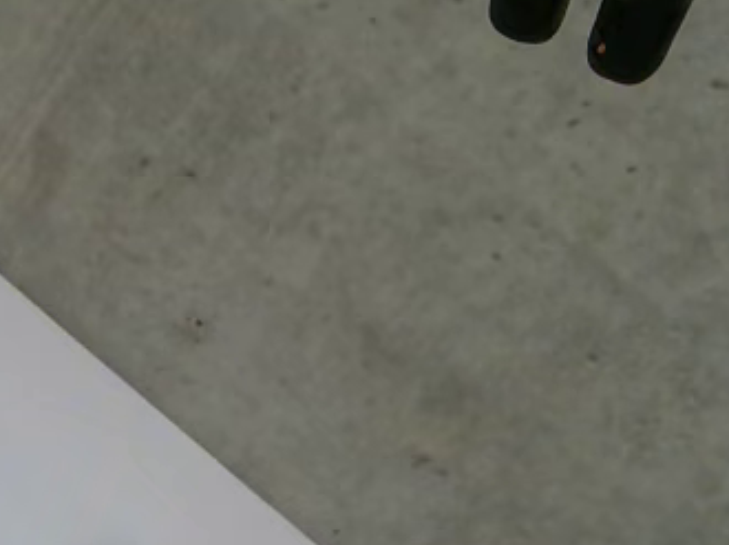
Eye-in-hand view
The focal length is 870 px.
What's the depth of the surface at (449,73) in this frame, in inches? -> 25.2 in
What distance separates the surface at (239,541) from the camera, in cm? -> 60.1 cm
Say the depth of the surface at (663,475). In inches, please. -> 25.5 in
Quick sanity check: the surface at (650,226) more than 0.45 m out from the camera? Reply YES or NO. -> YES
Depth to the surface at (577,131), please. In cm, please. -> 63.2 cm
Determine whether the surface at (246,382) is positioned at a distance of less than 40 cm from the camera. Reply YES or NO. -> NO
